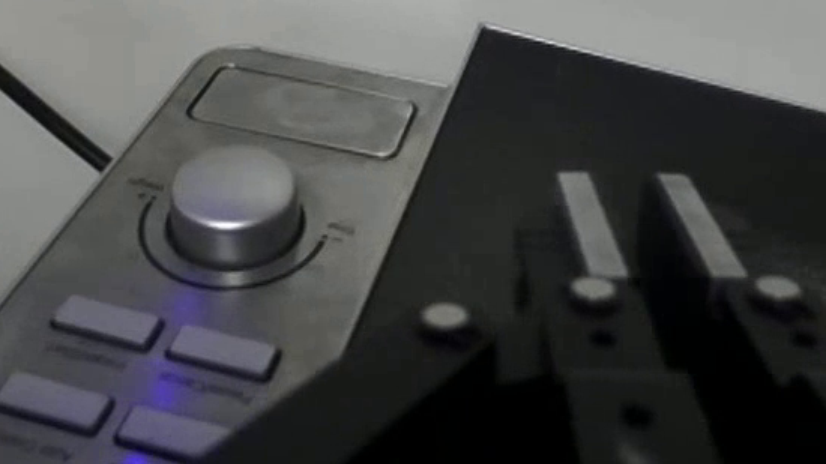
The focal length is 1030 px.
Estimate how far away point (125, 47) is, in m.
0.34
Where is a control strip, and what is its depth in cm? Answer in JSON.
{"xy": [361, 228], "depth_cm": 25.1}
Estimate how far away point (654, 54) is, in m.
0.30
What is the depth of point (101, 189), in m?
0.26
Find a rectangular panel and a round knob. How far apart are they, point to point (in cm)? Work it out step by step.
Rectangular panel: pixel (301, 108), depth: about 28.8 cm
Round knob: pixel (232, 197), depth: about 24.0 cm
Offset across the image: about 2.4 cm
Depth offset = 28.8 - 24.0 = 4.8 cm
Distance = sqrt(offset across the image^2 + depth offset^2) = sqrt(2.4^2 + 4.8^2) = 5.4 cm
